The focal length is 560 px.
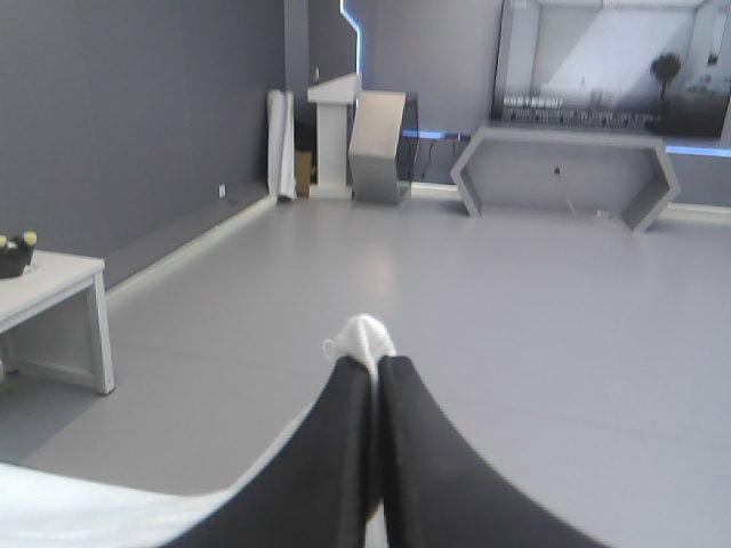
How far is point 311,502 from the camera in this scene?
2.68 inches

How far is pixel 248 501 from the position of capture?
70mm

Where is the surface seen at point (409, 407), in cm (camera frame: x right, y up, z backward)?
(0.8, -2.7, -9.5)

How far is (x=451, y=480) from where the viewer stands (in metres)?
0.07

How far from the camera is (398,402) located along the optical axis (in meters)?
0.10

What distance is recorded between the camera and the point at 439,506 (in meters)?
0.07

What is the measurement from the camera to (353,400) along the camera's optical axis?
99mm

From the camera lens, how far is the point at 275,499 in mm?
70

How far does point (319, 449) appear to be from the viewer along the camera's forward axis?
0.08 metres

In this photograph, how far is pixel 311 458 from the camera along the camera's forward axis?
0.08 metres
